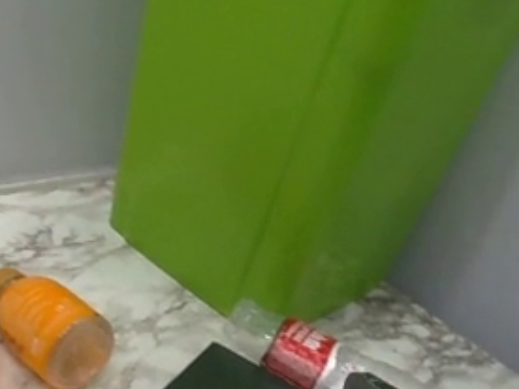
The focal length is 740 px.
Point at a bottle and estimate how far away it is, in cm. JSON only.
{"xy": [49, 326], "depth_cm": 53.0}
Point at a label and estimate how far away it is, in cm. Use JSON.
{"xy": [296, 357], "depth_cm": 58.8}
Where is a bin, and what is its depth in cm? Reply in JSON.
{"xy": [343, 0], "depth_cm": 51.3}
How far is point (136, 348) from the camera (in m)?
0.626
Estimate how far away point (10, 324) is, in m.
0.559
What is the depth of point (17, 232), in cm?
73.3
